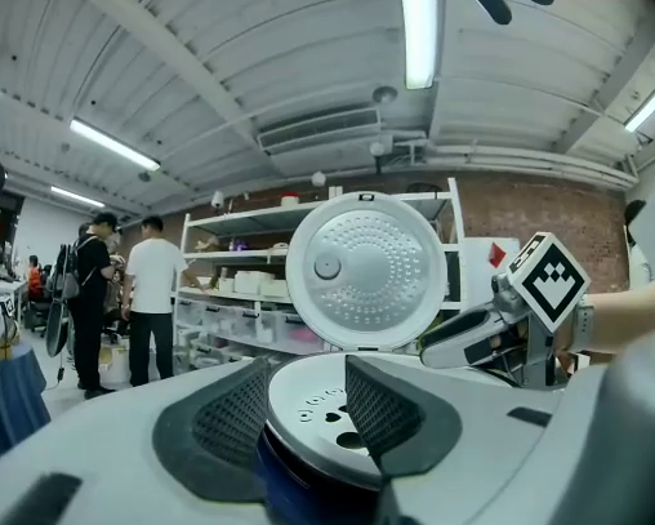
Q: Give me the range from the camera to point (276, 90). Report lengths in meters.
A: 1.40 meters
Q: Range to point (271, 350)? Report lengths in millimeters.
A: 1615 millimeters
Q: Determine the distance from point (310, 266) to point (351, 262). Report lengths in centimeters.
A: 7 centimeters
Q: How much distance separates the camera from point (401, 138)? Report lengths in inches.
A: 70 inches
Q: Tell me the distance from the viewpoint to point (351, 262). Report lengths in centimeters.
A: 32 centimeters
